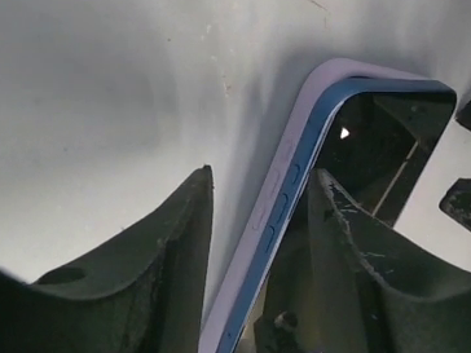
- How far forward along the tool axis does the case at (263, 216) sit relative to the gripper's fingertips? (Unit: mm) Roughly is fine.
- 6 mm.
- Compared with the jaws, is the phone at (390, 135) on the left or the right?
(A) right (B) left
- A
- Guess how far the phone at (390, 135) is from the lens.
(A) 1558 mm (B) 177 mm (C) 754 mm (D) 365 mm
- B
